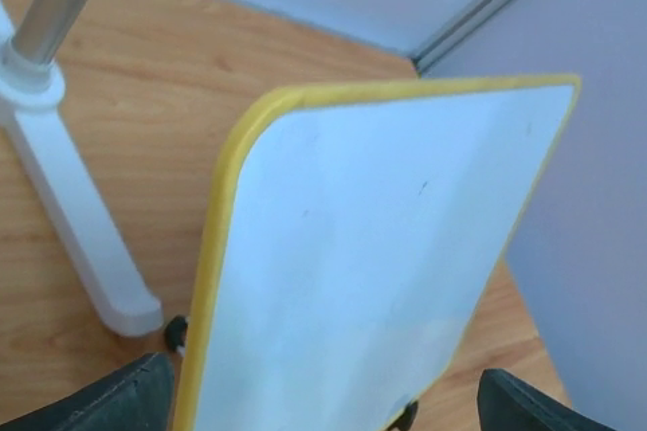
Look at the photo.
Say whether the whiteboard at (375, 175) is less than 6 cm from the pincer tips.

No

